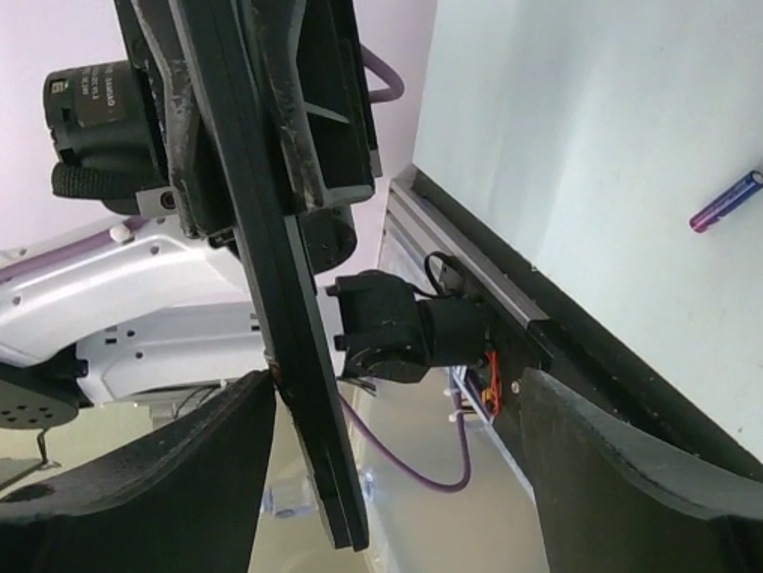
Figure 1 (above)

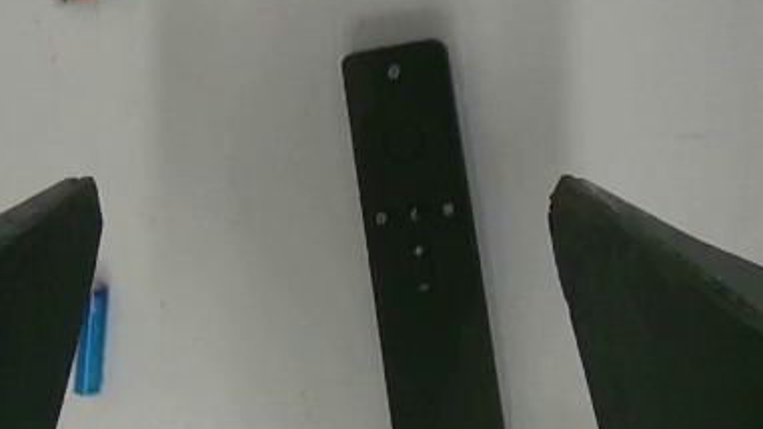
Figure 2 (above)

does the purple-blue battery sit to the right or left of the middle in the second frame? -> left
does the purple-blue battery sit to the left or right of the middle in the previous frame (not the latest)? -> right
